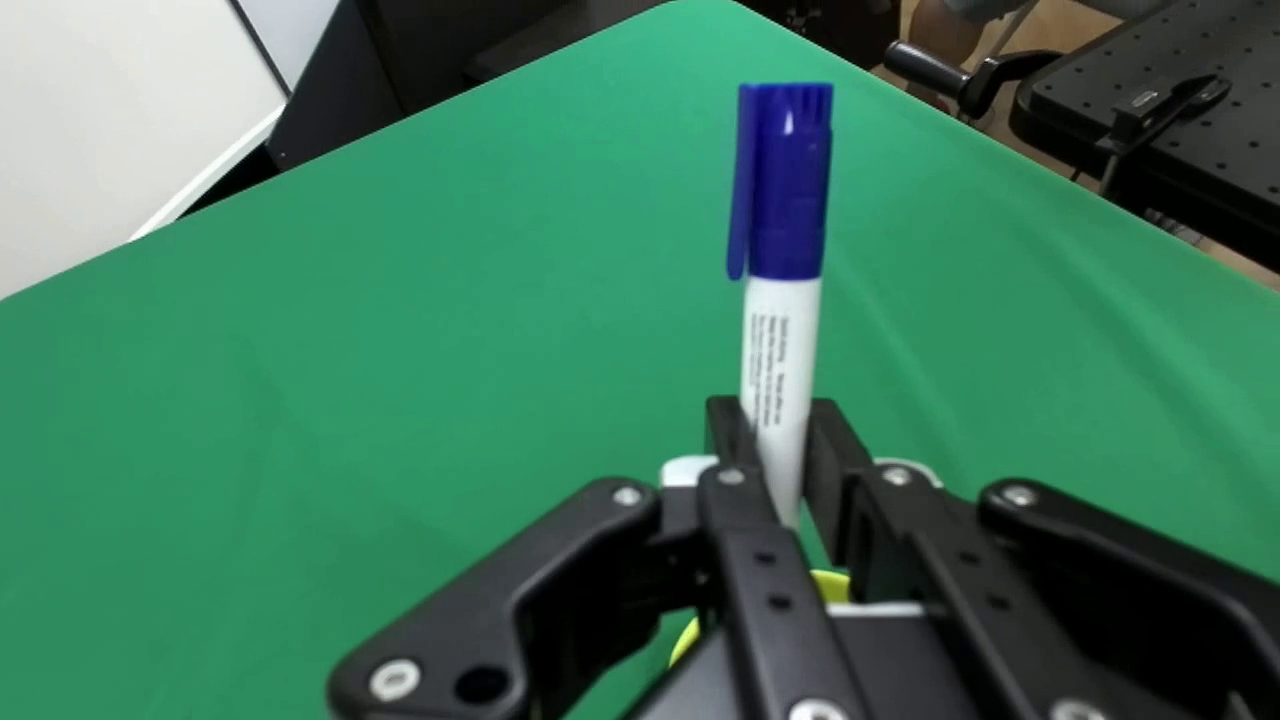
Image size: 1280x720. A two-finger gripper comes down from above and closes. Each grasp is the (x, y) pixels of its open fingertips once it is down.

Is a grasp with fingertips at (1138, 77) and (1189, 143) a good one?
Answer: No

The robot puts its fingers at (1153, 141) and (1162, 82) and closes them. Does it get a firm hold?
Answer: No

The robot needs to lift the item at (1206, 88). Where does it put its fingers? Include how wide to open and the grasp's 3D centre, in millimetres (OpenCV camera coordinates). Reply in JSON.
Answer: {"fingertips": [[1095, 115], [1206, 129]], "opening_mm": 60, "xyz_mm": [316, -151, 459]}

